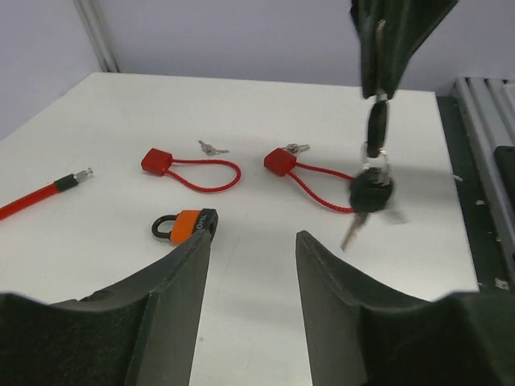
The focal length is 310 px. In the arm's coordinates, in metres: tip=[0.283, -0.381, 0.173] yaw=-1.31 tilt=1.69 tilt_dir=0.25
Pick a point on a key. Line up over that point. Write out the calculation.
Key: pixel (371, 189)
Going straight down, the gripper lands at: (265, 359)
Error right in the image ≈ 0.058 m
Error up in the image ≈ 0.016 m
Image right, in the arm's axes = (cos(yaw), sin(yaw)) = (cos(-1.31), sin(-1.31)) = (0.258, -0.966)
Image up, in the arm's axes = (-sin(yaw), cos(yaw)) = (0.966, 0.258)
Move = error right * image right + error up * image up = 0.058 * (0.258, -0.966) + 0.016 * (0.966, 0.258) = (0.030, -0.052) m
New position = tip + move = (0.283, -0.381) + (0.030, -0.052) = (0.313, -0.433) m
Distance to move = sqrt(0.030^2 + (-0.052)^2) = 0.060 m
Lined up before moving (within 0.02 m)? 0.060 >= 0.02, so no
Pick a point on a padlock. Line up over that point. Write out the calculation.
Padlock: pixel (190, 221)
Going straight down, the gripper lands at: (265, 359)
Error right in the image ≈ -0.078 m
Error up in the image ≈ 0.135 m
Image right, in the arm's axes = (cos(yaw), sin(yaw)) = (cos(-1.31), sin(-1.31)) = (0.258, -0.966)
Image up, in the arm's axes = (-sin(yaw), cos(yaw)) = (0.966, 0.258)
Move = error right * image right + error up * image up = -0.078 * (0.258, -0.966) + 0.135 * (0.966, 0.258) = (0.110, 0.110) m
New position = tip + move = (0.283, -0.381) + (0.110, 0.110) = (0.393, -0.271) m
Distance to move = sqrt(0.110^2 + 0.110^2) = 0.156 m
Lined up before moving (within 0.02 m)? 0.156 >= 0.02, so no
